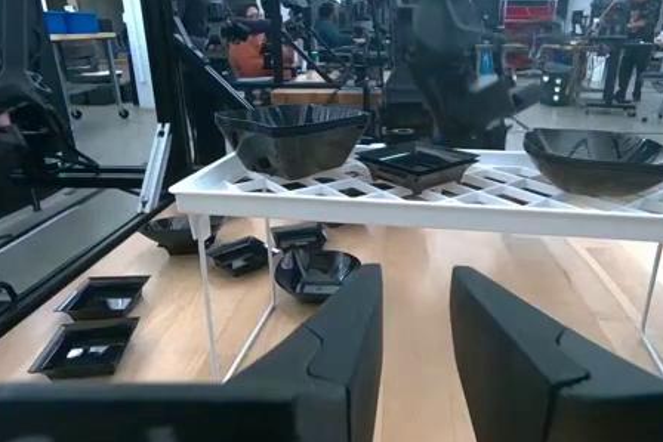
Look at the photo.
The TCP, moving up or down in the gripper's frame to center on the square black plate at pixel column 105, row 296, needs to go 17.3cm down.
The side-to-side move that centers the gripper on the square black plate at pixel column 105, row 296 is 26.4cm to the left.
